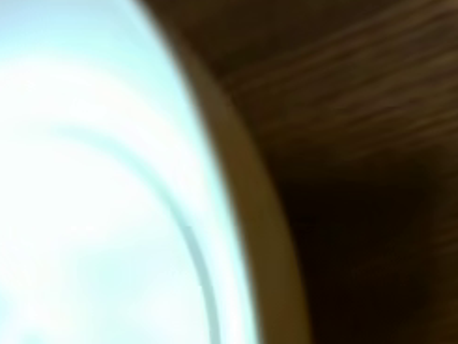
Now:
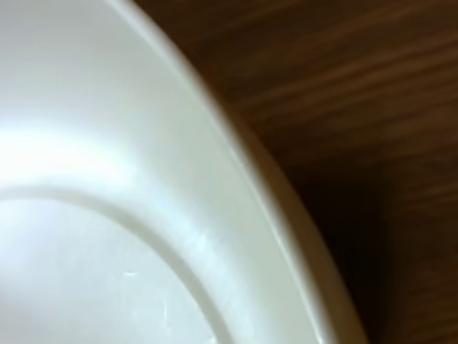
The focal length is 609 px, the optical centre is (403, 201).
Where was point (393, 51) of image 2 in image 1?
[265, 61]
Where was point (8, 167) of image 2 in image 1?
out of view
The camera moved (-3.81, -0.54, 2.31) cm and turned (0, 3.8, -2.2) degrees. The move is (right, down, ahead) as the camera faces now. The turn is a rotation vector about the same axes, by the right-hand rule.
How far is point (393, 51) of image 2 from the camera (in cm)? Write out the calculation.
Match in image 1: (265, 61)
Lens distortion: small
With the camera's turn undone = (265, 61) rotated by (0, -3.8, 2.2) degrees = (227, 53)
Disparity in x = 227 - 393 = -166 px
Pixels from centre = 227 - 403 = -176 px
Depth = (focal length * move right - pixels from centre * move ahead) / disparity = (609 * (-3.81) - (-176) * 2.31) / (-166) = (-2320.29 - (-406.56)) / (-166) = -1913.73 / (-166) = 11.5 cm
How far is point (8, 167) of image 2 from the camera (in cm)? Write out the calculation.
Match in image 1: out of view, so can't triangulate
Estimated depth ≈ 13.1 cm
